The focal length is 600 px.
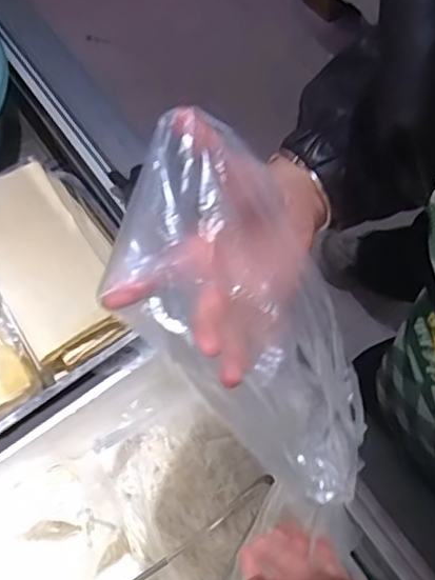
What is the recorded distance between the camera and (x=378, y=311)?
138.3cm

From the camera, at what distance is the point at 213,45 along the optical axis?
6.725ft

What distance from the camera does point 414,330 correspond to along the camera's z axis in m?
0.608

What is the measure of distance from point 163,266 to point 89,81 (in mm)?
1682

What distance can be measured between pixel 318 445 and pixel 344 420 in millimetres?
27

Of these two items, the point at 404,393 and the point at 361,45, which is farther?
the point at 404,393

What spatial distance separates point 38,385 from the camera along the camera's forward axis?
2.522 ft

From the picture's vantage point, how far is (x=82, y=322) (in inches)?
28.81

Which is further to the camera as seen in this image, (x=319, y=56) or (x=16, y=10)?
(x=319, y=56)

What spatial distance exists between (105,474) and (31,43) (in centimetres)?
133.1

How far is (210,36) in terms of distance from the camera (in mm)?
2053

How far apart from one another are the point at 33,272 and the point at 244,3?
1612 mm

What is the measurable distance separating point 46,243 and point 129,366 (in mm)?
192

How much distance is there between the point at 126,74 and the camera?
194.4 cm

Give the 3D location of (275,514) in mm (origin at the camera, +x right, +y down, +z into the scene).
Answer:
(60, 231, 613)

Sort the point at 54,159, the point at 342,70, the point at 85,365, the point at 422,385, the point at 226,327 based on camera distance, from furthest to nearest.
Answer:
the point at 54,159
the point at 85,365
the point at 422,385
the point at 342,70
the point at 226,327

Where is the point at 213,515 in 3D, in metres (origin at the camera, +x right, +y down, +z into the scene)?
(-0.005, 0.276, 0.731)

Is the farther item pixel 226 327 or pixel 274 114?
pixel 274 114

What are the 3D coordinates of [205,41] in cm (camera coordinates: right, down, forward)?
(-3.7, -82.8, 204.7)

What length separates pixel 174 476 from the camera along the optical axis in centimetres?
76.8

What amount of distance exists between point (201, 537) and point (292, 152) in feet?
1.680

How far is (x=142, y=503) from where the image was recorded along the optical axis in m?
0.800

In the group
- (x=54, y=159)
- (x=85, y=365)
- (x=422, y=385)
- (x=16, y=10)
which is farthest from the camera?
(x=16, y=10)
